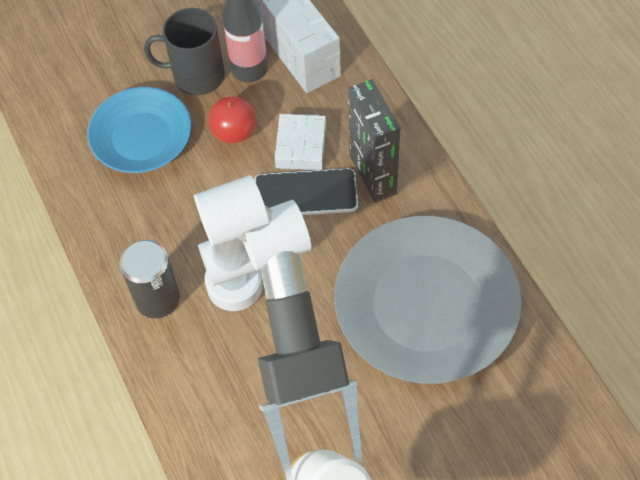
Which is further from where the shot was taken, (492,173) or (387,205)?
(492,173)

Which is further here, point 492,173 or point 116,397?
point 492,173

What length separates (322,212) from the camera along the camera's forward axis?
1.68 m

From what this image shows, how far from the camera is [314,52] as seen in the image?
1714 mm

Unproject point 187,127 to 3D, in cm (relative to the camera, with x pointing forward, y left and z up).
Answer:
(173.9, 20.6, 17.5)

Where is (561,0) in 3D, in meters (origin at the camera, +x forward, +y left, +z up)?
(2.779, -0.600, 0.595)

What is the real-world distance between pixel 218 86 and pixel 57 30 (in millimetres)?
303

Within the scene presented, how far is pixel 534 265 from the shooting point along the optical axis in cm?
242.2

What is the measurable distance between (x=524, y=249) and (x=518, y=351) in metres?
0.91

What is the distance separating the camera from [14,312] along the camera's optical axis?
2408 mm

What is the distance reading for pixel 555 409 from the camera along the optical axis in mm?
1519

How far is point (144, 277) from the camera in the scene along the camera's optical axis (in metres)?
1.50

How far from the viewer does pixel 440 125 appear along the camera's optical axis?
2608 mm

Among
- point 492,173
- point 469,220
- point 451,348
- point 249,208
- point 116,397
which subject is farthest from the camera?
point 492,173

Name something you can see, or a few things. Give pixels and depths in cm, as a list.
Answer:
- box (302, 41): 171.8 cm

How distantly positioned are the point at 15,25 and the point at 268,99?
46.0 centimetres

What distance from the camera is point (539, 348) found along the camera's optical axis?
1.56m

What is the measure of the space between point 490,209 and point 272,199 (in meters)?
0.93
